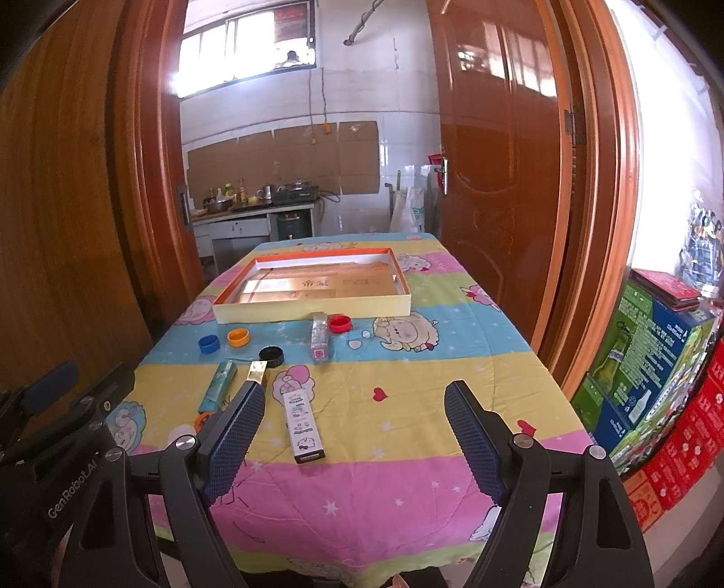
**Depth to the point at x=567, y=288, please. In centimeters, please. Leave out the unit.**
54.5

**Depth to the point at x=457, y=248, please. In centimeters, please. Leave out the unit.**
115.9

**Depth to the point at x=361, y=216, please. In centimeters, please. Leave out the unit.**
233.3

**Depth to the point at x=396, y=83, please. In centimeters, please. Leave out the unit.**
180.6

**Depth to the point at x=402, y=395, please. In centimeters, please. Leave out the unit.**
26.5

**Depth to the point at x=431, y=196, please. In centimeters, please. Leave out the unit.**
186.0

